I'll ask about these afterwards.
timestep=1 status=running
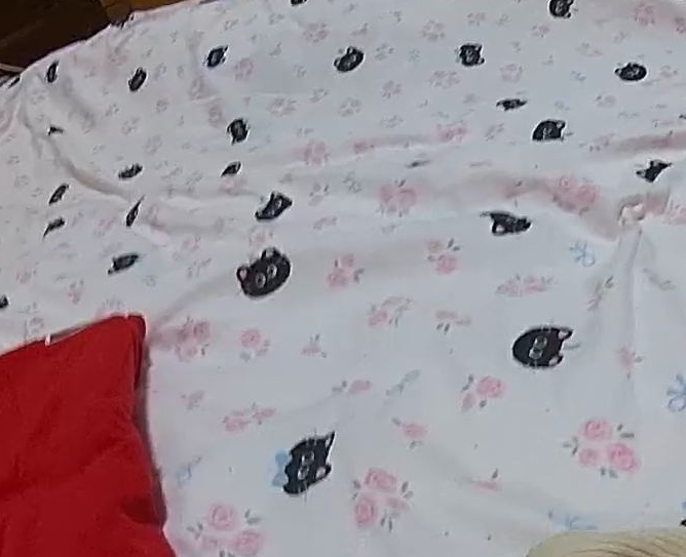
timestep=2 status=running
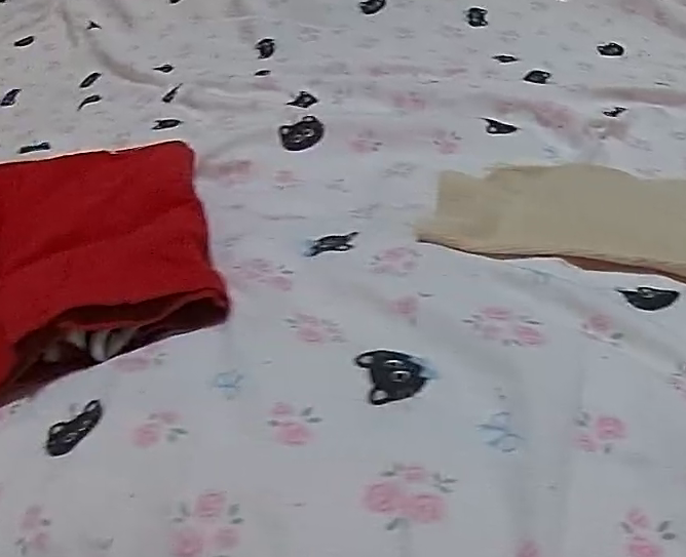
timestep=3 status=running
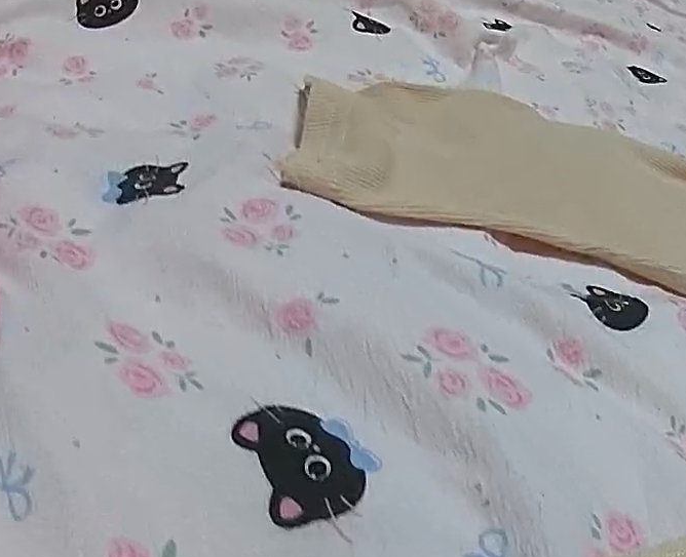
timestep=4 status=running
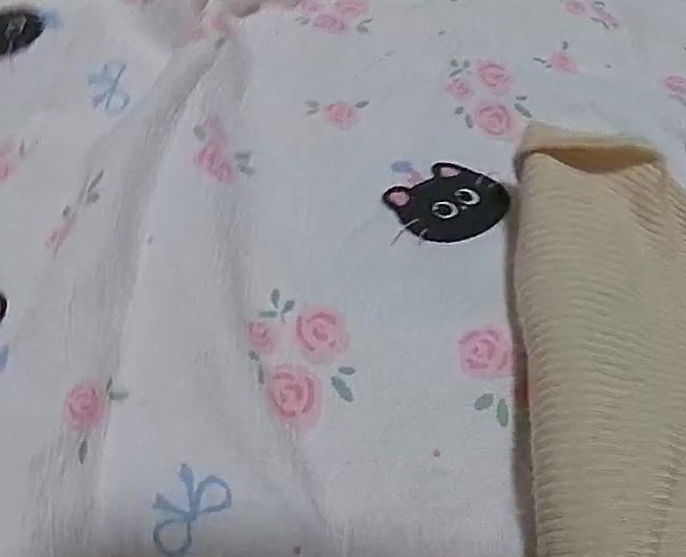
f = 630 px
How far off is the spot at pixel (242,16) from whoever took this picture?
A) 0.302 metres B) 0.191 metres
B)

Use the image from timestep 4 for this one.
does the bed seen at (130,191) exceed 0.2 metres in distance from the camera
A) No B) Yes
A)

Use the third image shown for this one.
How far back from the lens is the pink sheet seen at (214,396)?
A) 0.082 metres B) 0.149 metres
B)

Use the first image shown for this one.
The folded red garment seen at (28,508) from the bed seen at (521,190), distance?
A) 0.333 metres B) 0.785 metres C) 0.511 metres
A)

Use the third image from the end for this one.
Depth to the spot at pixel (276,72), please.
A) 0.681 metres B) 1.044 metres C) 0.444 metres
A)

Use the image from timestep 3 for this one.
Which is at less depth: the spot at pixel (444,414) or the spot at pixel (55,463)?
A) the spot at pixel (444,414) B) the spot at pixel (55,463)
B)

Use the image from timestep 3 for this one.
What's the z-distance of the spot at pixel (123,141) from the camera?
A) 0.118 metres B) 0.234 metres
B)

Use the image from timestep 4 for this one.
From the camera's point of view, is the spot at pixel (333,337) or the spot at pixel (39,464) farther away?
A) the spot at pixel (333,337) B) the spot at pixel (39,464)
A)

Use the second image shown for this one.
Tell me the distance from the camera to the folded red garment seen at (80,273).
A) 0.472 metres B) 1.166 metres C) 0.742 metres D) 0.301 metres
D)

